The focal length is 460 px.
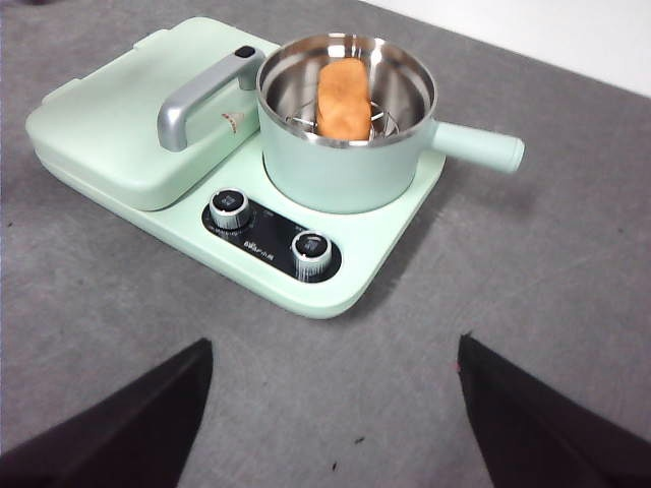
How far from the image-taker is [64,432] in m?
0.078

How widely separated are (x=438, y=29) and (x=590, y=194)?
366 mm

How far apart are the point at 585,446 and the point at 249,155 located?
1.377 feet

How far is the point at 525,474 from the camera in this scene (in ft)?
0.286

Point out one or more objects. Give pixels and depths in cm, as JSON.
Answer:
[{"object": "orange-brown potato", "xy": [343, 99], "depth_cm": 39.2}, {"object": "small steamer", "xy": [385, 124], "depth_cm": 45.0}]

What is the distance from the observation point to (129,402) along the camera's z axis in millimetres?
88

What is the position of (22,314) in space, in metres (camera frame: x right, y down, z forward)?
(-0.270, 0.063, 0.400)

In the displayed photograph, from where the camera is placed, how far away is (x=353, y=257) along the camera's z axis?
1.278 feet

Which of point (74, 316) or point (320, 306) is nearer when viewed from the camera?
point (320, 306)

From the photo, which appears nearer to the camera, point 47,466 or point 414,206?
point 47,466

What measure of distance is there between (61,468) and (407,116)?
40.3 centimetres

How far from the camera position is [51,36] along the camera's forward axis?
2.142 feet

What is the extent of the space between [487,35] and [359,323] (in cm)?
53.6

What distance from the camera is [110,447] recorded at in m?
0.077

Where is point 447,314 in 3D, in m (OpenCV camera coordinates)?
(0.105, 0.067, 0.424)

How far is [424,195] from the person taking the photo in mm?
444

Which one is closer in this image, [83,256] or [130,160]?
[130,160]

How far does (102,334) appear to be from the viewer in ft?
1.290
